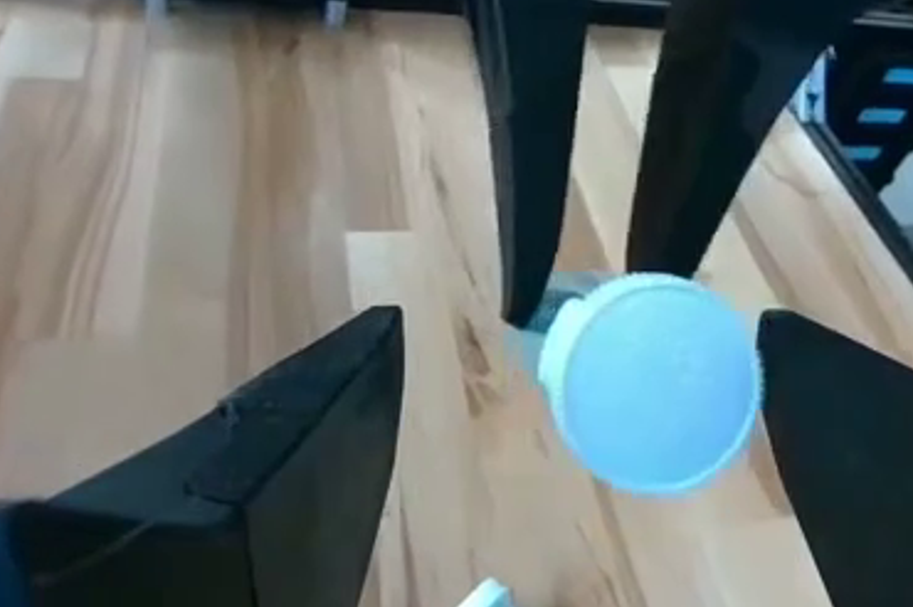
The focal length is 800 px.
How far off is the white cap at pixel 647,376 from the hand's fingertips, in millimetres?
18 millimetres

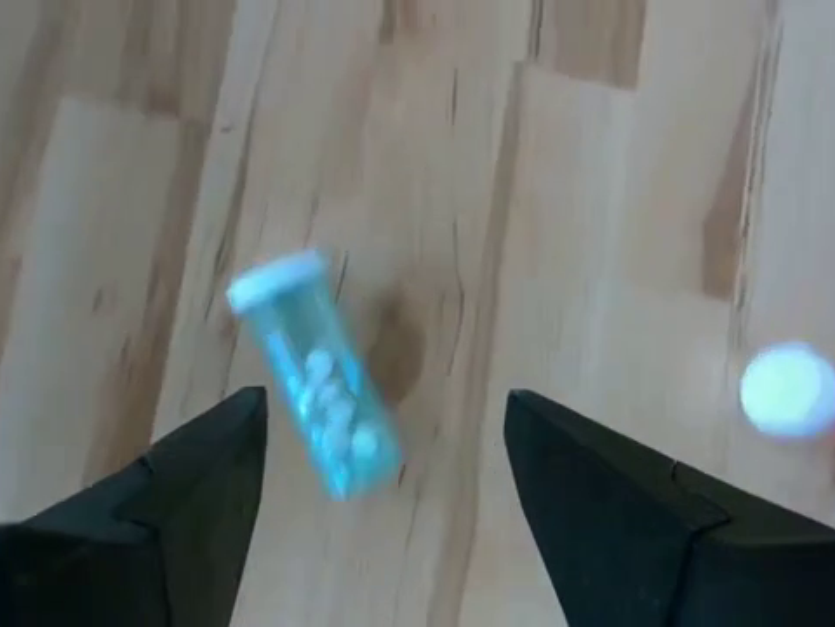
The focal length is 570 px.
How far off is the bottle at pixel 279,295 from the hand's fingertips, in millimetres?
53 millimetres

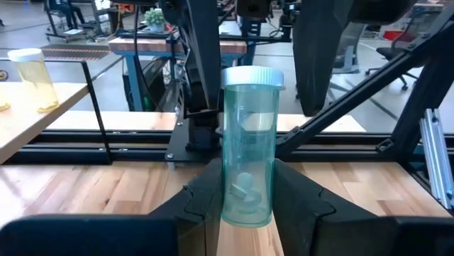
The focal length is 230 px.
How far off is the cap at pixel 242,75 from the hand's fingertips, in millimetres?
45 millimetres

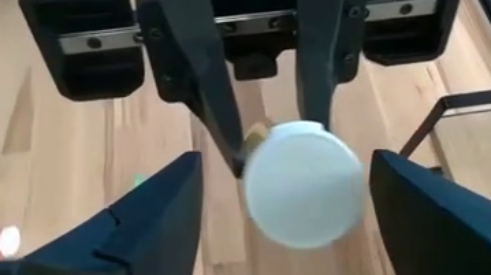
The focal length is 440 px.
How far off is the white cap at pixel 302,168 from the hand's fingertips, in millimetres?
14 millimetres

